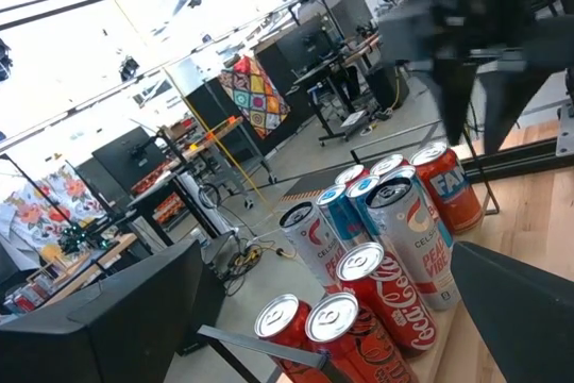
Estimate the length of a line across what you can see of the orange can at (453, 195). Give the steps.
Real size ~ 13.1 cm
Endpoints: (426, 146), (471, 228)
Size in pixels = sqrt((471 - 426)**2 + (228 - 146)**2) = 94 px
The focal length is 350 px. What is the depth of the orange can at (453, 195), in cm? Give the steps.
Distance = focal length * real size / size in pixels = 350 * 13.1 / 94 = 48.8 cm
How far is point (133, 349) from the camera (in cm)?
7.1
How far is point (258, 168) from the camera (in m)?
5.265
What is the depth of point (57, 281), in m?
2.471
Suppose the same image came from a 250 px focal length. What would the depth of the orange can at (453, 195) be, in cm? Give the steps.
Distance = focal length * real size / size in pixels = 250 * 13.1 / 94 = 34.8 cm
